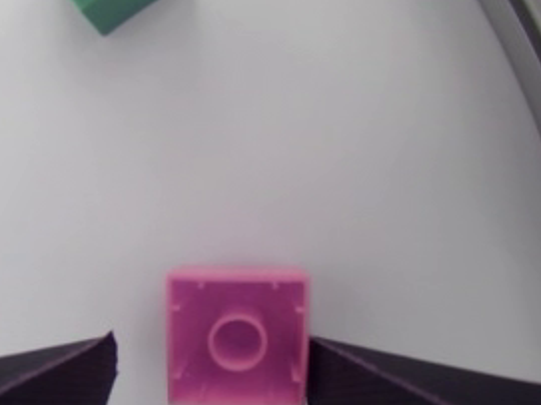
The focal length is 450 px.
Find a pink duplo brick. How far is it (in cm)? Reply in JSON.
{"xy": [236, 304], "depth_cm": 9.6}
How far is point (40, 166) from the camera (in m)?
0.123
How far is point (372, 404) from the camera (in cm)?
6.7
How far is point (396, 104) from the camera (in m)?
0.112
